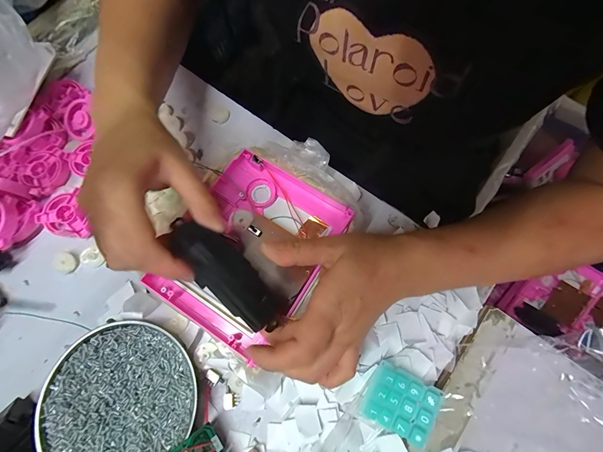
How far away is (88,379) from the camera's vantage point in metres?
0.268

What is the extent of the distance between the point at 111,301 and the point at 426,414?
316mm

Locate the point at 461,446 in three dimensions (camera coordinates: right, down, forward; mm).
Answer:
(136, 188, 249)

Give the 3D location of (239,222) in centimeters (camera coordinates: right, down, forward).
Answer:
(-6.2, -0.3, 29.2)

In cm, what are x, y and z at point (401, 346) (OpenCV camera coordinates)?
(9.4, 11.4, 27.5)

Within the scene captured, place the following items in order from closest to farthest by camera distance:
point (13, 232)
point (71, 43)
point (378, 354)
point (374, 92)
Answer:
1. point (374, 92)
2. point (378, 354)
3. point (13, 232)
4. point (71, 43)

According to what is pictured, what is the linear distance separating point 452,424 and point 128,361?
0.980 ft

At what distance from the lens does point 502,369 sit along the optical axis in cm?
26.3

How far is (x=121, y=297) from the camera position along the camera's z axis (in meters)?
0.304

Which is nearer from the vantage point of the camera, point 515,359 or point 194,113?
point 515,359

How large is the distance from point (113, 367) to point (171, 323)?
0.204 ft

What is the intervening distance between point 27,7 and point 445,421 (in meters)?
0.659

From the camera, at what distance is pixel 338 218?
289 mm

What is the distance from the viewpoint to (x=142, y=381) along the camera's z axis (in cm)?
27.4

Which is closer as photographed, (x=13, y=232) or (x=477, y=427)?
(x=477, y=427)

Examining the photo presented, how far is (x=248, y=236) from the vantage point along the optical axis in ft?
0.912

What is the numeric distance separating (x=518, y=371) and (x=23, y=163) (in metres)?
0.558

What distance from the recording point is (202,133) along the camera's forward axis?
360mm

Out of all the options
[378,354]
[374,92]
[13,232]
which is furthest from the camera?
[13,232]

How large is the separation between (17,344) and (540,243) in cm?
48.5

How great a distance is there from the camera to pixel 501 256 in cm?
23.2

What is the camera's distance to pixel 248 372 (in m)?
0.255

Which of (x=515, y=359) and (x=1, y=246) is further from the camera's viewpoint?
(x=1, y=246)
